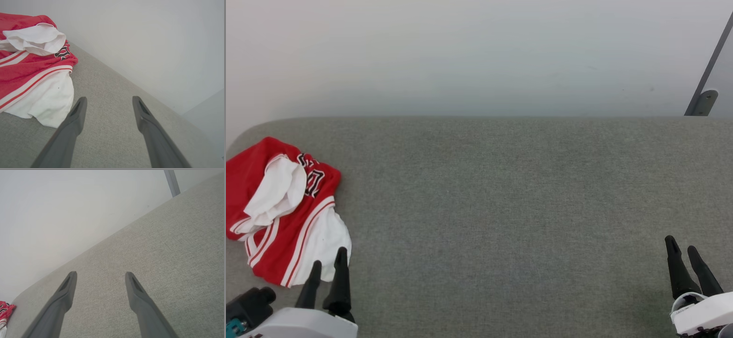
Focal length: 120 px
Out of the surface at (x=35, y=286) and the surface at (x=144, y=319), the one further from the camera is the surface at (x=35, y=286).
The distance between the lens and the surface at (x=160, y=192) is 516 millimetres.
Straight-line distance, the surface at (x=35, y=286) to the surface at (x=151, y=275): 517 millimetres.
As for the surface at (x=137, y=290) and the surface at (x=122, y=314), the farther away is the surface at (x=122, y=314).
